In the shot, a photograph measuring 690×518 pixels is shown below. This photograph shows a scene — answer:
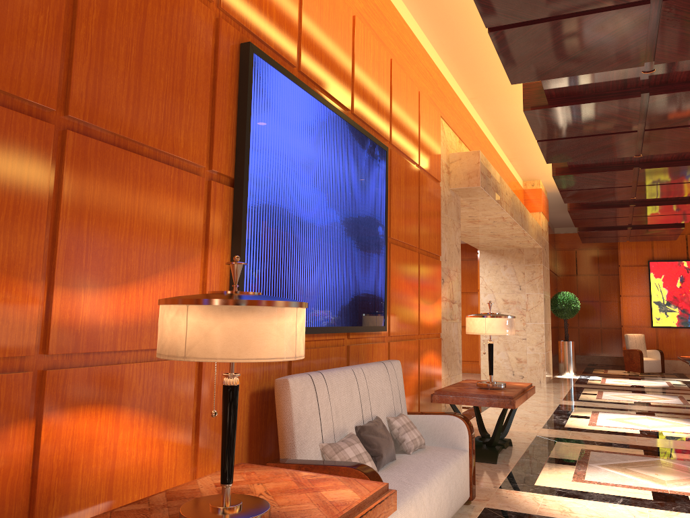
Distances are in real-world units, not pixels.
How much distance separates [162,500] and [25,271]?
0.88 m

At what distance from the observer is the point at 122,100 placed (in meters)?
2.26

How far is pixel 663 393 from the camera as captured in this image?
10.6m

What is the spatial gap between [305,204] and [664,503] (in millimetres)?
3228

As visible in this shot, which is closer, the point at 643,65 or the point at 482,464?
the point at 643,65

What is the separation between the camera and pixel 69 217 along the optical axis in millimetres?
2017

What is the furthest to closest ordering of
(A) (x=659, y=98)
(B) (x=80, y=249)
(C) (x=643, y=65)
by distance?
(A) (x=659, y=98)
(C) (x=643, y=65)
(B) (x=80, y=249)

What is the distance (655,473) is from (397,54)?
4175 mm

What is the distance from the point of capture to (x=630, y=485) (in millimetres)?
4545

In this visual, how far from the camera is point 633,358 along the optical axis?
14673 mm

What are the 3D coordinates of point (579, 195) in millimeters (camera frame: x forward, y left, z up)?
(9745, -3833, 649)

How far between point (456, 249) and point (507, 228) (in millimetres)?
3023

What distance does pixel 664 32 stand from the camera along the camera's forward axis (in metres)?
4.25

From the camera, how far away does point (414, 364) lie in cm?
533

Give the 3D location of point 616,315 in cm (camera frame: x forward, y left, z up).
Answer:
(1783, -812, -239)

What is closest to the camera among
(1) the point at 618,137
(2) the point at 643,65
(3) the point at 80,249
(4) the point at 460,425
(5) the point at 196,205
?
(3) the point at 80,249

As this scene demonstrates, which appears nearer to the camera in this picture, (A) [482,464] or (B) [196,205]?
(B) [196,205]

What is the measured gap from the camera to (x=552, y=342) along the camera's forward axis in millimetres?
16714

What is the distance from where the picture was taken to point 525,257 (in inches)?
491

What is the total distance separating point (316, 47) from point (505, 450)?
4.14m

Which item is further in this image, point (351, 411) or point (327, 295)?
point (327, 295)

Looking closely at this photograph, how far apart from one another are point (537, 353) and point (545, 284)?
148 centimetres

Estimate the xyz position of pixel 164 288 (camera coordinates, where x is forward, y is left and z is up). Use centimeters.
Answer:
(243, 73, -22)
